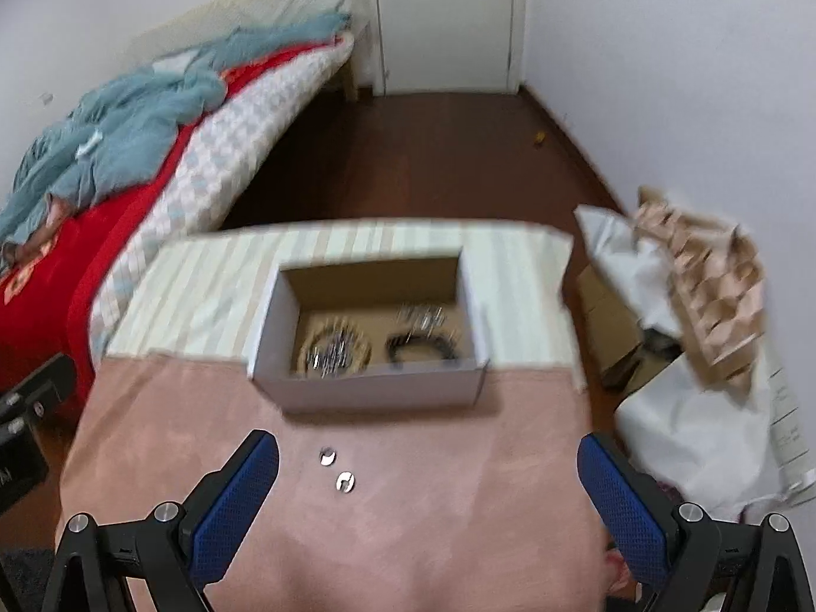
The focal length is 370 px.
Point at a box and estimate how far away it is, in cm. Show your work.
Location: (369, 295)
Edge pixels: (362, 261), (371, 410)
Size in the image = √((371 - 362)² + (410 - 261)²) = 149 px
True size ≈ 13.7 cm
Distance from the camera = focal length · true size / size in the image = 370 · 13.7 / 149 = 34.0 cm
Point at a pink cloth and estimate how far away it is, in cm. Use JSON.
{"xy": [457, 572], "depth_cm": 23.4}
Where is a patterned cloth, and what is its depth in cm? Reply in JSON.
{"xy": [234, 140], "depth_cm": 66.3}
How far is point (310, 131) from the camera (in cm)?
166.5
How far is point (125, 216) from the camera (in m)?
0.448
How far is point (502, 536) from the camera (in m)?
0.250
